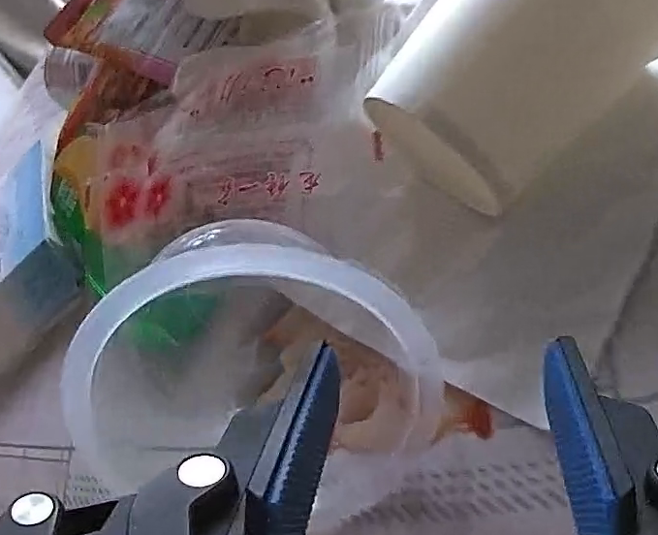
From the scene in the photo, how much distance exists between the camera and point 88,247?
26.3 centimetres

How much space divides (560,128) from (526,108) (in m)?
0.02

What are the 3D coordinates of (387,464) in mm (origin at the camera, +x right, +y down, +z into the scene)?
(15, 55, 159)

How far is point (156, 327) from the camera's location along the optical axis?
23.0cm

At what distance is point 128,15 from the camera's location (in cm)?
27.9

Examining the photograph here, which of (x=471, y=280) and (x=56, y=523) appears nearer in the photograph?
(x=56, y=523)

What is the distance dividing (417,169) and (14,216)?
249 millimetres

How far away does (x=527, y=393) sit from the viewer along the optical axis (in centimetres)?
15.0

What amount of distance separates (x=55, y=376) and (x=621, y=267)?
9.72 inches

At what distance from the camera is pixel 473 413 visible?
15.6 cm

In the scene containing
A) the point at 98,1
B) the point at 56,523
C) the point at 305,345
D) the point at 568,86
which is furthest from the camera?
the point at 98,1

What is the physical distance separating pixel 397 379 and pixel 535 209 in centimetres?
6.9

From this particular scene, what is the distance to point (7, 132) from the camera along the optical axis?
0.55m

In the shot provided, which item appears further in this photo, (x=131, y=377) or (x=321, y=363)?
(x=131, y=377)

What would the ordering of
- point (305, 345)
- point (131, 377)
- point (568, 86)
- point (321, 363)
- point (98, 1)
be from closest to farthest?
point (321, 363) → point (568, 86) → point (305, 345) → point (131, 377) → point (98, 1)

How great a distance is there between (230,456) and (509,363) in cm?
9.2

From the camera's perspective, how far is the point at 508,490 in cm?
14.1

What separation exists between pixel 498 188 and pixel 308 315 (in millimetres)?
80

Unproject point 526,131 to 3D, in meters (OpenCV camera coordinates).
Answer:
(0.055, -0.038, 0.158)

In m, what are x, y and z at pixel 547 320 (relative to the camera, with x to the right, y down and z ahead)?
(0.060, 0.015, 0.158)

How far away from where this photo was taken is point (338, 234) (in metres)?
0.20

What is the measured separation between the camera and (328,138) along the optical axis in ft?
0.65

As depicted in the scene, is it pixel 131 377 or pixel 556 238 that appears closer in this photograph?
pixel 556 238
